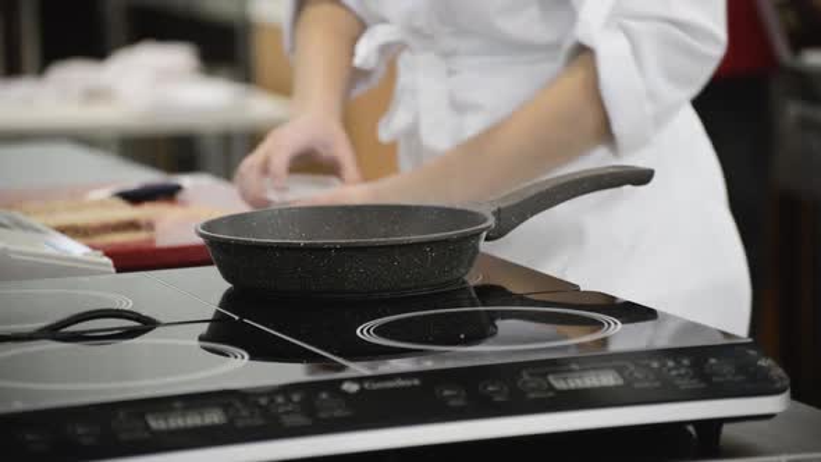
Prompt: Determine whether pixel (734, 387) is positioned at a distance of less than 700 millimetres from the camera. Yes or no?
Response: No.

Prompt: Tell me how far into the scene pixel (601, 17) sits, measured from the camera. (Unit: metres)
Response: 2.327 metres.

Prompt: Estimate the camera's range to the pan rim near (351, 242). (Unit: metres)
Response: 1.743 metres.

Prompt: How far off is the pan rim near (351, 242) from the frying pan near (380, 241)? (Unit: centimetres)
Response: 2.4 centimetres.

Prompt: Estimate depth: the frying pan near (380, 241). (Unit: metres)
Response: 1.739 metres.

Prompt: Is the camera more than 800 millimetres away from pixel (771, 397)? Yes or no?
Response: Yes.

